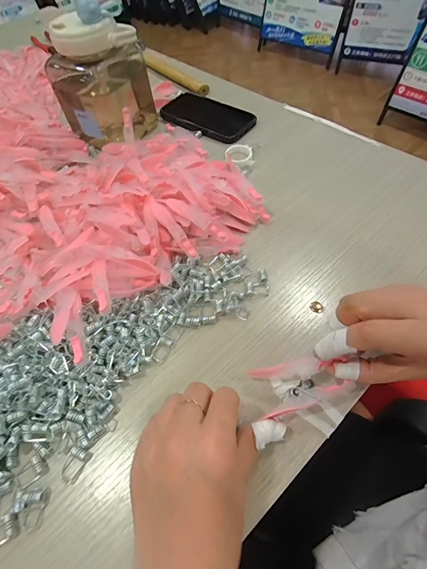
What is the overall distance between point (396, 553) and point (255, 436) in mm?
172

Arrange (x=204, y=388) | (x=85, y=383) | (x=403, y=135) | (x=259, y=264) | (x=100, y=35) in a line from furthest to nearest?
1. (x=403, y=135)
2. (x=100, y=35)
3. (x=259, y=264)
4. (x=85, y=383)
5. (x=204, y=388)

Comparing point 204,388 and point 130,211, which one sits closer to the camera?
point 204,388

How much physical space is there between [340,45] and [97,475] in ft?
8.773

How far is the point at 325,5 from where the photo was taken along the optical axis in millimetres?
2036

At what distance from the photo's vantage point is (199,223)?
1.103ft

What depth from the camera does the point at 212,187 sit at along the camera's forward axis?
14.14 inches

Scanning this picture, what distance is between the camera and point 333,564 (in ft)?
0.957

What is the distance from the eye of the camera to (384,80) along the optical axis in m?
1.921

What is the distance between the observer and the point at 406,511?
30.6cm

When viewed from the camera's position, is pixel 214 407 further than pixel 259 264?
No

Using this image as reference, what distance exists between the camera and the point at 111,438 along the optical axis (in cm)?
25.2

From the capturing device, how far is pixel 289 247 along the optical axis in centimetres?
34.0

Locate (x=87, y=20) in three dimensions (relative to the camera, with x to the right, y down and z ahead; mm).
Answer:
(-150, -316, 373)

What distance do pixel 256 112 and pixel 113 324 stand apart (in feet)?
1.321

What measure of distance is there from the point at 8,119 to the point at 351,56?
2365mm

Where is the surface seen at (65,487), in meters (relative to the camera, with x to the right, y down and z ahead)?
(-0.111, 0.152, 0.234)

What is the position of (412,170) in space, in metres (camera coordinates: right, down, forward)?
(0.244, -0.140, 0.383)

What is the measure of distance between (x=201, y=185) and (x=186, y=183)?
1.7 cm

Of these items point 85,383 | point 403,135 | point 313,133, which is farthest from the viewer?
point 403,135

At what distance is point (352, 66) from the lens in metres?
2.098

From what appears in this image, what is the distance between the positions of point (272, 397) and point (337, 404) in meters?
0.050

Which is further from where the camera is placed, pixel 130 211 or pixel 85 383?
pixel 130 211
